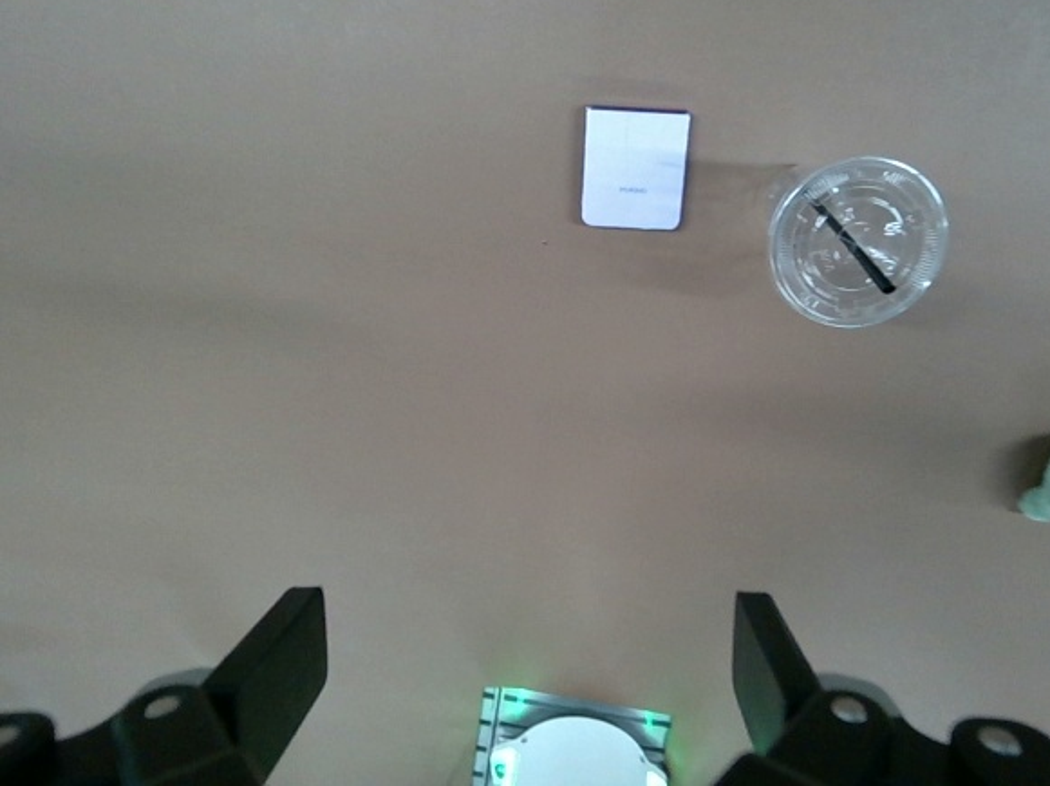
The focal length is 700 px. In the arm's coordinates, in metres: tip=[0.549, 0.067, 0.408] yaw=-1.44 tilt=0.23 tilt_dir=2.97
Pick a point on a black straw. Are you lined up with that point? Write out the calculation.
Black straw: pixel (850, 243)
Going straight down, the gripper lands at: (598, 258)
Gap right in the image ≈ 0.148 m
Gap up in the image ≈ 0.038 m
Image right, in the arm's axes = (cos(yaw), sin(yaw)) = (cos(-1.44), sin(-1.44)) = (0.130, -0.991)
Image up, in the arm's axes = (-sin(yaw), cos(yaw)) = (0.991, 0.130)
Move = gap right · image right + gap up · image up = 0.148 · (0.130, -0.991) + 0.038 · (0.991, 0.130) = (0.057, -0.142) m
New position = tip + move = (0.549, 0.067) + (0.057, -0.142) = (0.606, -0.075) m
Distance to move = √(0.057² + (-0.142)²) = 0.153 m
Lined up (within 0.02 m)? 0.153 ≥ 0.02, so no
